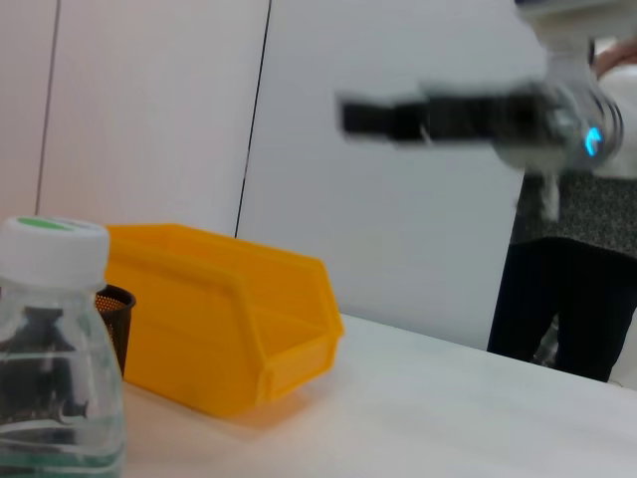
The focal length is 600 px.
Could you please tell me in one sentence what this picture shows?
The picture shows a white tabletop with a clear bottle, a yellow-orange plastic bin and a dark mesh container, with a blurry robotic device reaching in from the upper right.
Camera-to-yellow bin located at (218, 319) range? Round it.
~0.46m.
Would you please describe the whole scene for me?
A yellow-orange open plastic bin sits on a white table, with a dark mesh container partly hidden behind a clear, white-capped bottle at the left. A blurred black and white robotic device with a small blue light extends in from the upper right. Behind the table are pale panels, and someone in dark clothing is partly visible at the right edge.
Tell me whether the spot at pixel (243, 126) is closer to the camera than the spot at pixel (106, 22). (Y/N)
N.
